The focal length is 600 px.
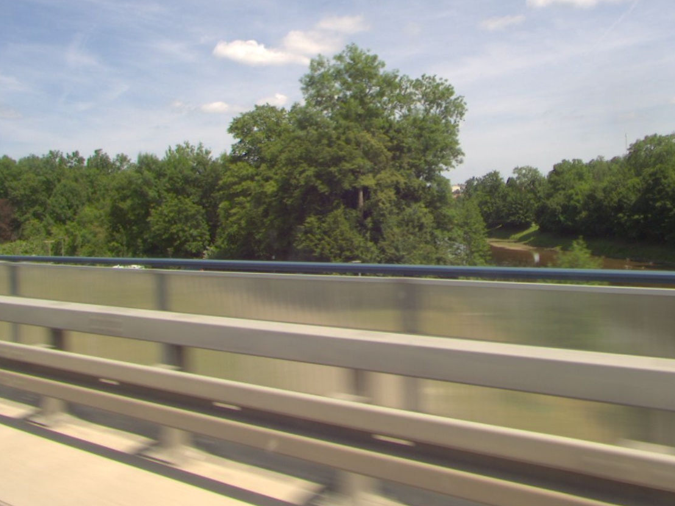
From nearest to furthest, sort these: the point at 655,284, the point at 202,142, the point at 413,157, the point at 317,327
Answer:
the point at 655,284 < the point at 317,327 < the point at 413,157 < the point at 202,142

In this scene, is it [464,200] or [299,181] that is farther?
[464,200]

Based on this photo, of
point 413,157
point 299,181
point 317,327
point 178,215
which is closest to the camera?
point 317,327

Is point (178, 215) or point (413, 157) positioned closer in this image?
point (413, 157)

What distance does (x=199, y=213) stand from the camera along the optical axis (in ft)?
229

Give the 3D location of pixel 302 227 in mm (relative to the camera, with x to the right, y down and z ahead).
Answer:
(-2565, -1819, 44671)

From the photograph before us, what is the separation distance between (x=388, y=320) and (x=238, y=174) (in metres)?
52.8

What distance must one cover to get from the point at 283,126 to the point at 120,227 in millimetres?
32547

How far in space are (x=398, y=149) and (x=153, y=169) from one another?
35835mm

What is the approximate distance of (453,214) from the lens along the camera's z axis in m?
51.8

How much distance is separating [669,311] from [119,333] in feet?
10.6

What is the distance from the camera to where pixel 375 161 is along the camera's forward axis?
47.4 meters

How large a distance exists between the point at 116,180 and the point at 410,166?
45.9 m

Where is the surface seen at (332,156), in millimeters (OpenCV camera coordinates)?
(-373, -6829, 44040)

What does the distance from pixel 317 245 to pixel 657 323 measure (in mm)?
42266

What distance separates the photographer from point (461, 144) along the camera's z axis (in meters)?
65.7

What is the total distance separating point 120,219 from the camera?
80.6m

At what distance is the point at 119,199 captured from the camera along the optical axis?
3077 inches

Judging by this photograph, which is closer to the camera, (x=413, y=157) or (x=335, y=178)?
(x=335, y=178)

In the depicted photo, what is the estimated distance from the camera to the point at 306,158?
45.1 meters

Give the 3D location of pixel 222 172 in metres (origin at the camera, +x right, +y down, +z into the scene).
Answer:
(-11.85, -8.04, 61.94)

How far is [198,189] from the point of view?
7202 cm

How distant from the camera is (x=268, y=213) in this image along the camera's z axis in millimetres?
58552
